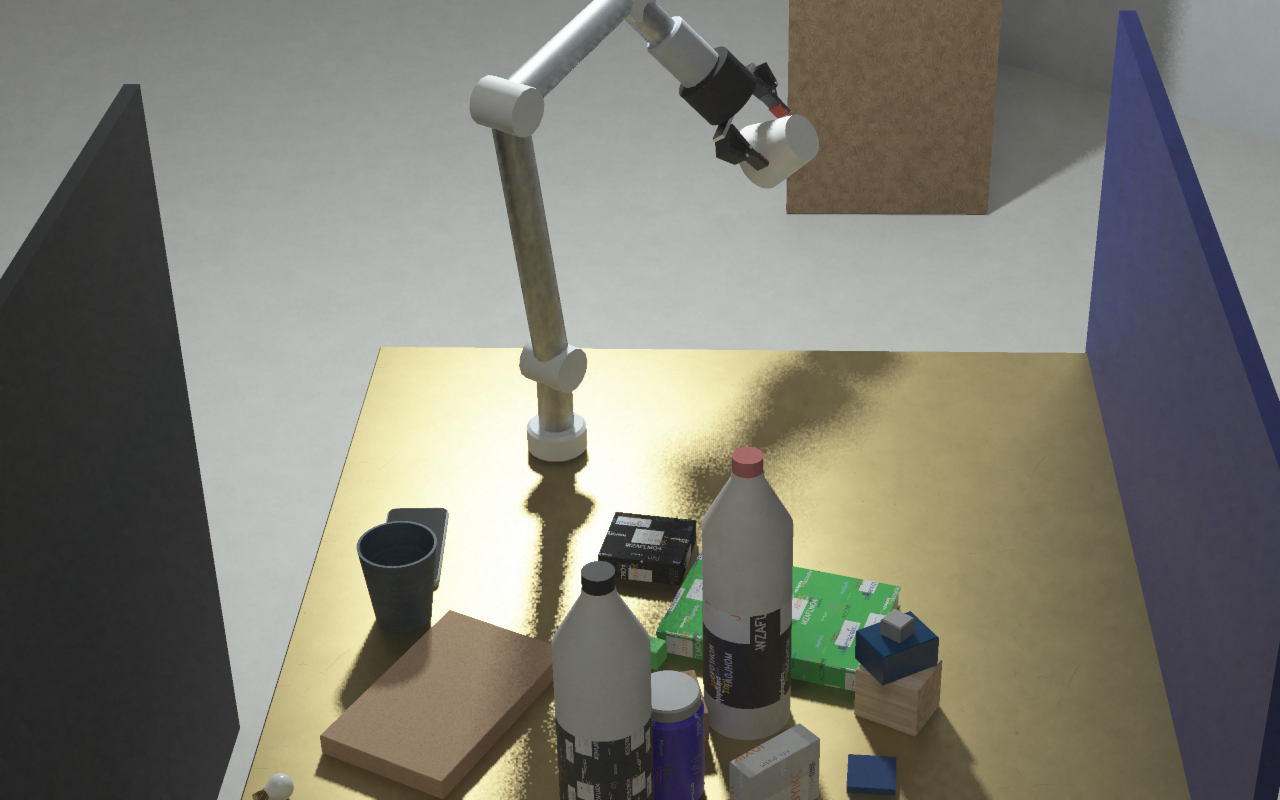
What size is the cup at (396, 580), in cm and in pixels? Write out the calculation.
Actual size ~ 12.1 cm
Edges: (396, 521), (396, 634)
Apparent size = 634 - 521 = 113 px
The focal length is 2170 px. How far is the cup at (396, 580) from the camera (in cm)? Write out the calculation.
Distance from the camera = focal length * actual size / apparent size = 2170 * 12.1 / 113 = 232.4 cm
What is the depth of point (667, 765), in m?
2.048
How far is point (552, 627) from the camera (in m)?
2.331
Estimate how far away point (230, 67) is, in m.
5.339
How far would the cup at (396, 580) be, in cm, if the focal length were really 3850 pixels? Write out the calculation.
Distance from the camera = focal length * actual size / apparent size = 3850 * 12.1 / 113 = 412.3 cm
